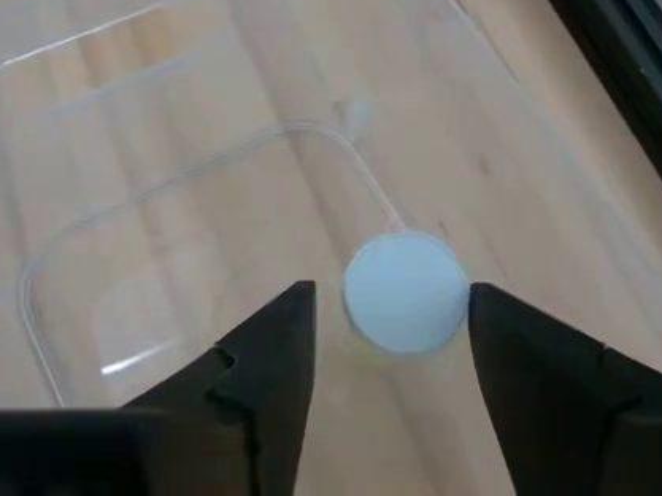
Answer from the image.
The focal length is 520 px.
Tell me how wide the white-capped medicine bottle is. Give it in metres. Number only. 0.025
